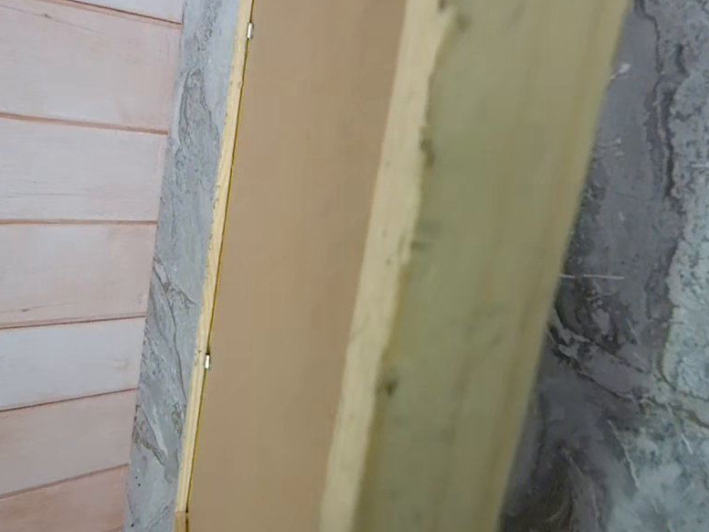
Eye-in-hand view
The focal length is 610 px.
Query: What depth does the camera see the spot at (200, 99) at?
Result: Around 43.5cm
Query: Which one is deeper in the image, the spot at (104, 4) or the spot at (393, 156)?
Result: The spot at (104, 4)
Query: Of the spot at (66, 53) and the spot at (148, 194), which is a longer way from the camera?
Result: The spot at (148, 194)
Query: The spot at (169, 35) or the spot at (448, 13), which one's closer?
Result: The spot at (448, 13)
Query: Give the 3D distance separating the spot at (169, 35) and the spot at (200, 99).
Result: Around 6.2cm
